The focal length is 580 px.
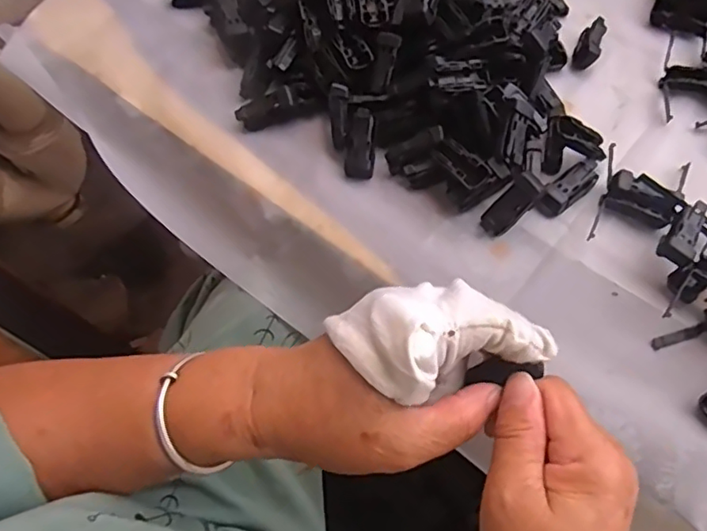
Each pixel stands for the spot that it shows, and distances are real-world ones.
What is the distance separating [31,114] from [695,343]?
26.67 inches

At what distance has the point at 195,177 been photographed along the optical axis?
0.48 m

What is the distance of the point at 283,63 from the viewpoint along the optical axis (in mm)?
474

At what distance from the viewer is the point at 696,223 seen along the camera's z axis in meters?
0.36

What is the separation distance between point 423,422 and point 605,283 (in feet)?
0.64

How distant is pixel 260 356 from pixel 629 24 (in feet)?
1.38

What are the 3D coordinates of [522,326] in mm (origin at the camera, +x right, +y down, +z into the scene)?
(76, 27, 253)

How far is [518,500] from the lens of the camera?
230 mm

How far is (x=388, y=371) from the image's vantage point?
9.18 inches

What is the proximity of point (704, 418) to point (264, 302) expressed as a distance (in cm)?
30.3

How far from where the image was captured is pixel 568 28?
0.47 m

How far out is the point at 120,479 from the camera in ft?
0.97

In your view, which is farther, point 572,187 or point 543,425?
point 572,187

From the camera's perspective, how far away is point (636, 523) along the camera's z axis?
320 millimetres

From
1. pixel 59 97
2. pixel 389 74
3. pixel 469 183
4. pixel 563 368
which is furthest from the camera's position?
pixel 59 97

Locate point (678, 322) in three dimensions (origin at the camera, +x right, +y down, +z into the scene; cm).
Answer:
(21.0, 3.7, 35.5)

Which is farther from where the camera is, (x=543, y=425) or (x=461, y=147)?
(x=461, y=147)

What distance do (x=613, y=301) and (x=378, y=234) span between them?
0.17 m

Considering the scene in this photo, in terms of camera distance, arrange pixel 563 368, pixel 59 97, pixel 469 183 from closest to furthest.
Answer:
pixel 563 368
pixel 469 183
pixel 59 97

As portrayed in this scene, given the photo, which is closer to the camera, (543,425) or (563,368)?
(543,425)

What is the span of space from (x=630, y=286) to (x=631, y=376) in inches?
2.41

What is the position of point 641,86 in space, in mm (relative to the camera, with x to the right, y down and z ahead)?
(231, -143, 440)

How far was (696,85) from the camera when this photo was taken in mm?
426
